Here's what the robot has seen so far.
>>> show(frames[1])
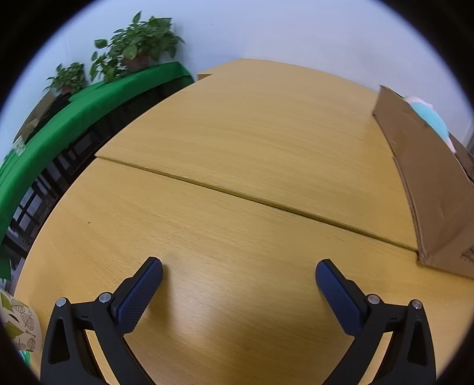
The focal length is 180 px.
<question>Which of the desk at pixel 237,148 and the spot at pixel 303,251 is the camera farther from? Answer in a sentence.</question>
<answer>The desk at pixel 237,148 is more distant.</answer>
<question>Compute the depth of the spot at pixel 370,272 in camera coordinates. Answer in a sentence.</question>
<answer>It's 105 millimetres away.</answer>
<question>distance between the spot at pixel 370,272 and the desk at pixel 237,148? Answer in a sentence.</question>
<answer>The distance is about 168 millimetres.</answer>
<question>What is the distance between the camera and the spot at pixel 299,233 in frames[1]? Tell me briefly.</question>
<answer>Around 126 millimetres.</answer>
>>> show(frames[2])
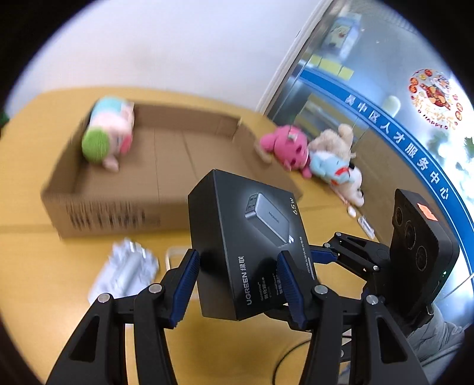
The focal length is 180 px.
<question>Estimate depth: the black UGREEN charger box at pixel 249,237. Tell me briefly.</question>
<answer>Depth: 115 millimetres.</answer>
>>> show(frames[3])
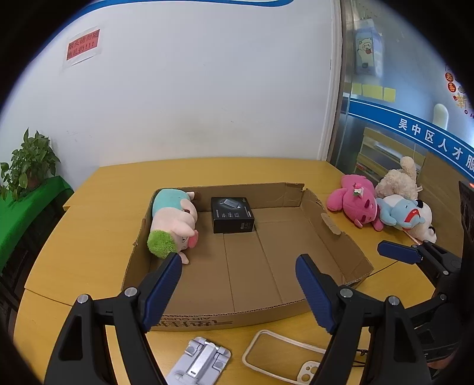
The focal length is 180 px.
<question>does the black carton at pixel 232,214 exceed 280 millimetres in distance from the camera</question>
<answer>Yep.</answer>
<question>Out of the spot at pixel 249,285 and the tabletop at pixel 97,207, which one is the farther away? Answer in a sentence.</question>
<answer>That's the tabletop at pixel 97,207.</answer>
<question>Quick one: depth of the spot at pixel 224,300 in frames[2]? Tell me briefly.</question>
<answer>95 millimetres from the camera.</answer>
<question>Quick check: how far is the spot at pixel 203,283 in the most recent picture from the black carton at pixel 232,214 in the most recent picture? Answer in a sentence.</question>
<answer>My estimate is 180 millimetres.</answer>
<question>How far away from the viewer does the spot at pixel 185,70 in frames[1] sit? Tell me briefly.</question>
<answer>Close to 754 millimetres.</answer>
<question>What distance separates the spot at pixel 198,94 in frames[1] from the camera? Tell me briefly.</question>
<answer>Around 290 millimetres.</answer>
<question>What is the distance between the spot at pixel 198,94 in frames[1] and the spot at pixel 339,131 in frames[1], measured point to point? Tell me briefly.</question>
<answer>roughly 253 millimetres</answer>
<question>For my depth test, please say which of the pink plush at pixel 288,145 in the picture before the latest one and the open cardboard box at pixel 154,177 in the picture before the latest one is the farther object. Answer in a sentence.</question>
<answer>The pink plush is further away.</answer>
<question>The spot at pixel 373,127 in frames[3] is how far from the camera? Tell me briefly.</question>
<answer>Looks like 690 millimetres.</answer>
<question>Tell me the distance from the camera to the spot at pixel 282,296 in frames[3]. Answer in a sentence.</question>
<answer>The spot at pixel 282,296 in frames[3] sits about 308 millimetres away.</answer>
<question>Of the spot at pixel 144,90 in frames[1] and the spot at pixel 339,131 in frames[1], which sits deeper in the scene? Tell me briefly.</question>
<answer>the spot at pixel 144,90 in frames[1]</answer>
